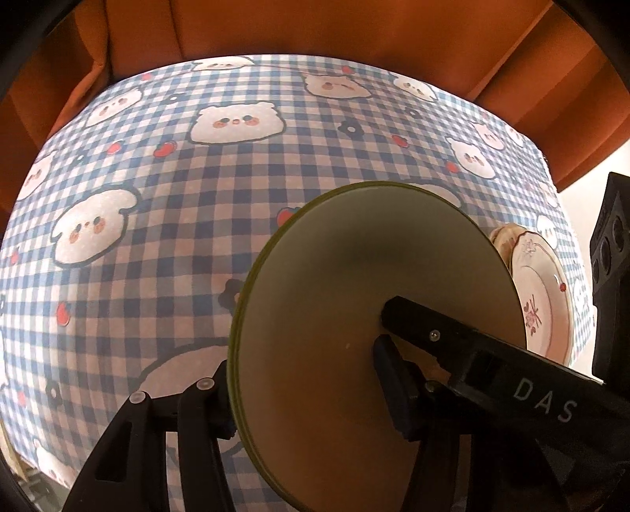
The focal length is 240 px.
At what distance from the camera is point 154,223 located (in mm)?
161

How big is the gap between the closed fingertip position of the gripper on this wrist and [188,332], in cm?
8.9

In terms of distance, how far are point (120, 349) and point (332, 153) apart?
25.3 centimetres

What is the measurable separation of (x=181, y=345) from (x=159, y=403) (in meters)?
0.083

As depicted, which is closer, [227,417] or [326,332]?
[227,417]

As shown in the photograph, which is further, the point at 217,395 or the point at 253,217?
the point at 253,217

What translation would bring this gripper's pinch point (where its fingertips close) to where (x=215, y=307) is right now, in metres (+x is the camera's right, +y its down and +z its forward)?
(-0.069, -0.012, 0.024)

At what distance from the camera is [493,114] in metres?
0.386

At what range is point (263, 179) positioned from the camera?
193 mm

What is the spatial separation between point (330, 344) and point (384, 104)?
0.337 metres

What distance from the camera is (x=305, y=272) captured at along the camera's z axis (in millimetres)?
100

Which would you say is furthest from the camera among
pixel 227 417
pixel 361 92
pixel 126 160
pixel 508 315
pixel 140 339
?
pixel 361 92

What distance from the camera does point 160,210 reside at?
165mm

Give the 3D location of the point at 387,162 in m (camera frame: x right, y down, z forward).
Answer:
(0.075, -0.120, 0.232)

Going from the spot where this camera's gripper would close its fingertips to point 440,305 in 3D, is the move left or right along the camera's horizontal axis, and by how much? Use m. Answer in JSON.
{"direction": "right", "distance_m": 0.067}

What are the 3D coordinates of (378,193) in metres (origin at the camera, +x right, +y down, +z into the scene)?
(0.027, -0.035, 0.099)

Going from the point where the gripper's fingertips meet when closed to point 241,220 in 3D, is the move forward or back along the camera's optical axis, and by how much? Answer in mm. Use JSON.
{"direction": "forward", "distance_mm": 47}

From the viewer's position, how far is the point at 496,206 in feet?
0.867

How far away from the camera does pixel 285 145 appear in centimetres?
21.1

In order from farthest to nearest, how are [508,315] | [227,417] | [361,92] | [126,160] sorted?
[361,92] → [126,160] → [508,315] → [227,417]

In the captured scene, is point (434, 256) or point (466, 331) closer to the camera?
point (466, 331)

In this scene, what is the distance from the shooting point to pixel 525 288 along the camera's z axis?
191 mm

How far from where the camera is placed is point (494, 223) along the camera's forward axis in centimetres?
24.7

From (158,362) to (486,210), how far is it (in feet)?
1.245

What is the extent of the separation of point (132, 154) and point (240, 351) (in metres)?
0.251

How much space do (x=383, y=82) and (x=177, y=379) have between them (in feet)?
1.597

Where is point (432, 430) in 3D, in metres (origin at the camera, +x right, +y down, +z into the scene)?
(0.035, 0.047, 0.056)
